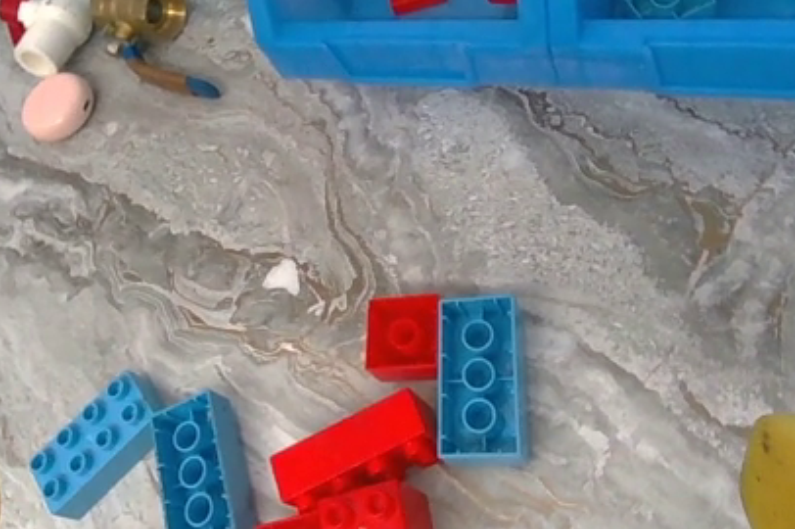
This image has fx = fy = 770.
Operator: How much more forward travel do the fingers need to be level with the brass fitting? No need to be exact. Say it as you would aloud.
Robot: forty-two centimetres
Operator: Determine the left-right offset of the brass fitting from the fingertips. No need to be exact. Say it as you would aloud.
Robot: left by fifteen centimetres
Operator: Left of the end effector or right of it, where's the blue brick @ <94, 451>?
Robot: left
